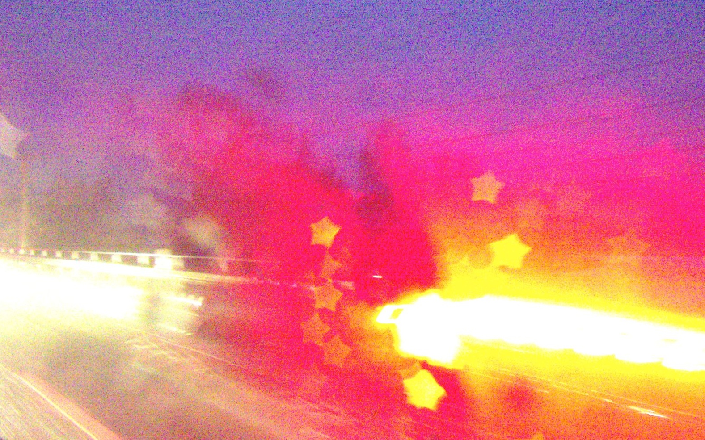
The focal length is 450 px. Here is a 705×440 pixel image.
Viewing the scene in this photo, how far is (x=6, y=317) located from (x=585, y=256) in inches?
402

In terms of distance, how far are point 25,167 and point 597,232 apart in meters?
36.0

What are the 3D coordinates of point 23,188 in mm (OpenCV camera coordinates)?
(-21695, -2041, 29576)

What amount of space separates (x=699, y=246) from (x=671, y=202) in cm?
23

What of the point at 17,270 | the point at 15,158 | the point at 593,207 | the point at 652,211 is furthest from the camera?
the point at 15,158

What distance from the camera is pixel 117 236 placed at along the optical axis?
69539mm

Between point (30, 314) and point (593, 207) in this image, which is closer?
point (593, 207)

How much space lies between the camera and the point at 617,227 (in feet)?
6.91

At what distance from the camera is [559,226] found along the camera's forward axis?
2236 mm

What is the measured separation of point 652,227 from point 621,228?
163mm

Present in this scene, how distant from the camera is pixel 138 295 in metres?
12.6

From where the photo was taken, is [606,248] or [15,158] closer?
[606,248]

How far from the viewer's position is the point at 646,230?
79.6 inches

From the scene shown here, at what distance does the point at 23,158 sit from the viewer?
29.8 m

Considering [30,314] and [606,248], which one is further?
[30,314]

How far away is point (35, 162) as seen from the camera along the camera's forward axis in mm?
30461

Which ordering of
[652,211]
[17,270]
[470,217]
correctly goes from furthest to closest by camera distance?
[17,270]
[470,217]
[652,211]

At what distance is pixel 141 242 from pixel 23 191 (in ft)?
143

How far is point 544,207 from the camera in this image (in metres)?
2.41

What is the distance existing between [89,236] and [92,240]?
108 cm

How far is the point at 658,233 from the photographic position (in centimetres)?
201

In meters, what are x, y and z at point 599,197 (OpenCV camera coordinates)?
(1.24, -0.11, 2.23)

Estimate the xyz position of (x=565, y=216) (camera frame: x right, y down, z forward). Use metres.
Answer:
(1.08, -0.02, 2.26)
